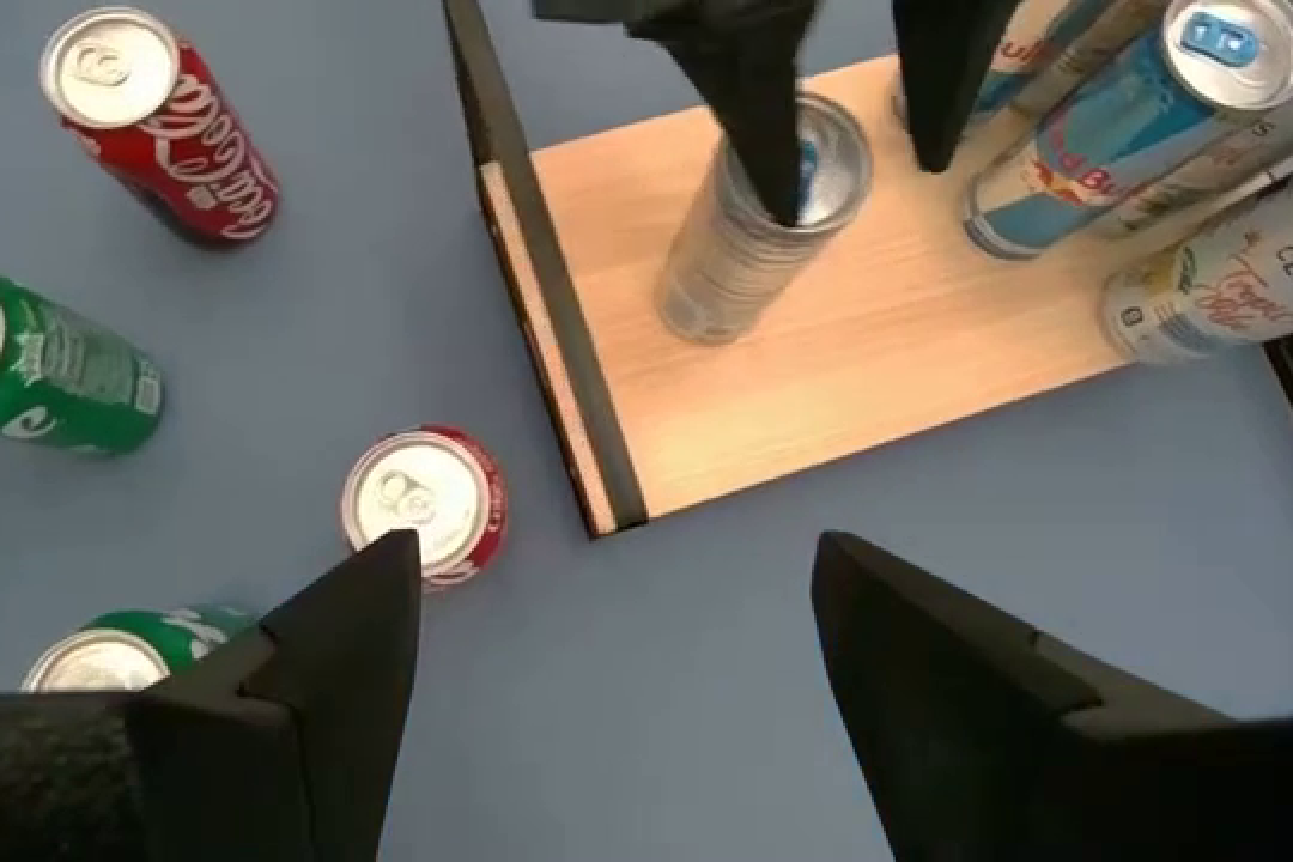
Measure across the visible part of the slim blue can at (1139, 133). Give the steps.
Actual size ≈ 4.7 cm
Edge pixels: (1100, 72), (1164, 173)
Size in pixels = √((1164 − 1100)² + (173 − 72)²) = 120 px
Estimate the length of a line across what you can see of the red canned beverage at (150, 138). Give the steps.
Actual size ≈ 6.1 cm
Edge pixels: (111, 172), (217, 82)
Size in pixels = √((217 − 111)² + (172 − 82)²) = 139 px
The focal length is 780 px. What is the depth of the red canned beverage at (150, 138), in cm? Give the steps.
Distance from the camera = focal length × actual size ÷ size in pixels = 780 × 6.1 ÷ 139 = 34.2 cm
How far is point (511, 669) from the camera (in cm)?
38.9
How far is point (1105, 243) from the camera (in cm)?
39.7
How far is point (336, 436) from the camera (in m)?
0.410
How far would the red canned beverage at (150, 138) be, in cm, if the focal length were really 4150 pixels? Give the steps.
Distance from the camera = focal length × actual size ÷ size in pixels = 4150 × 6.1 ÷ 139 = 182.1 cm
